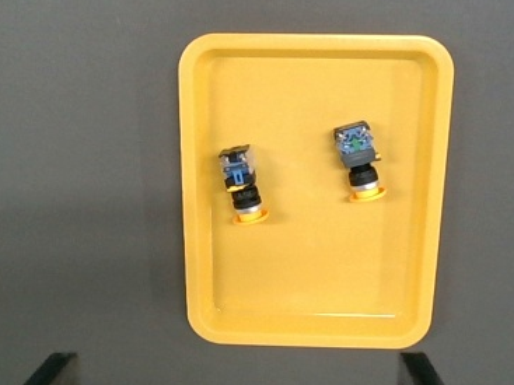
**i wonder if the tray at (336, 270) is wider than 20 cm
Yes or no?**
yes

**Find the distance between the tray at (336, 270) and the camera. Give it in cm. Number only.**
60.0

